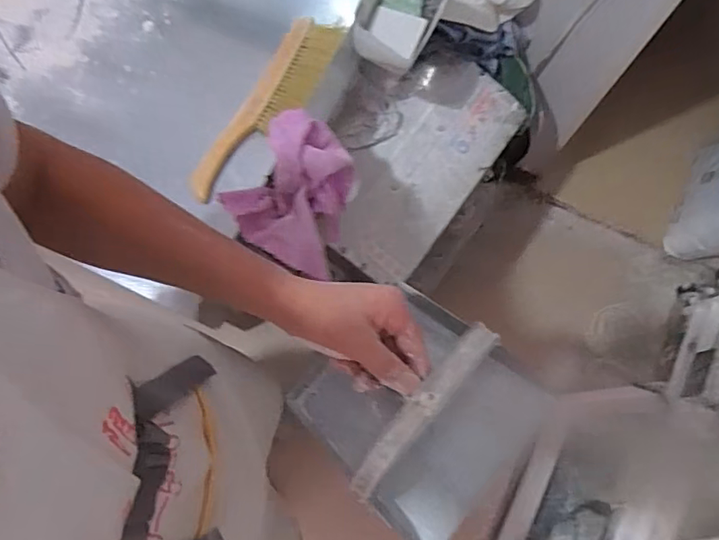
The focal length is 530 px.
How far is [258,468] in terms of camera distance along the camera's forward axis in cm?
79.2

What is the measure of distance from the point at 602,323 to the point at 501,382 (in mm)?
1222

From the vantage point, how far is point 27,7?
2.838 ft

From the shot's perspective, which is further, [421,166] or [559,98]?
[559,98]

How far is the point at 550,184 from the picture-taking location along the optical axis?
163.0 centimetres

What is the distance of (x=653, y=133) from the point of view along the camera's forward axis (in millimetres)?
2007

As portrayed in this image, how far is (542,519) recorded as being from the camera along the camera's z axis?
1489 mm

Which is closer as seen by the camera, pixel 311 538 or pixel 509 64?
pixel 509 64

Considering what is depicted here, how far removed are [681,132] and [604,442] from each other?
4.135ft

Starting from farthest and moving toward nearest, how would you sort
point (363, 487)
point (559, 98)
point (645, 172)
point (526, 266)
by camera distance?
point (645, 172) > point (526, 266) > point (559, 98) > point (363, 487)

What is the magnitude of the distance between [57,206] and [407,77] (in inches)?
27.60

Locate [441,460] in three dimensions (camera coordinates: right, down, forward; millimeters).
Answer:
(80, 186, 513)

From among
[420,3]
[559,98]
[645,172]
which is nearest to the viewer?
[420,3]

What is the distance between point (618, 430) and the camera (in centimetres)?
128.9

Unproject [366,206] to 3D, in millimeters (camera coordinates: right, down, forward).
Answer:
(14, -113, 950)

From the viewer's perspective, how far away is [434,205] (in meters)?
0.949

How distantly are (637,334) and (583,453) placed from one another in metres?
0.434

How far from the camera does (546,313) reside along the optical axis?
1.662m

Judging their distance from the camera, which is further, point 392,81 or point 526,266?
point 526,266

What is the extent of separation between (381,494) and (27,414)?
338 mm

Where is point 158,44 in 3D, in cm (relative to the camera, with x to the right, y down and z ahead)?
(-32.1, -36.0, 85.8)

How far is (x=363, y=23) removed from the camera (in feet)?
2.519

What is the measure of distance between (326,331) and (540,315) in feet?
4.519
